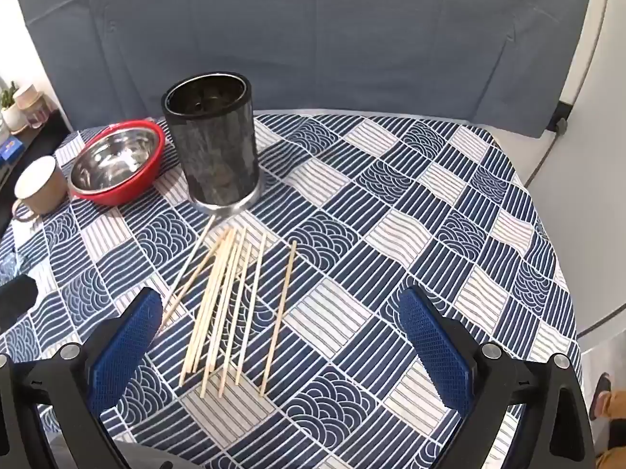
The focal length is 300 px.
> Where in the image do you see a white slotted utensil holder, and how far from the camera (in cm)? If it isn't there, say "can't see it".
can't see it
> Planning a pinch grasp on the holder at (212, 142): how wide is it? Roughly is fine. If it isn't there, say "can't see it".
9 cm.
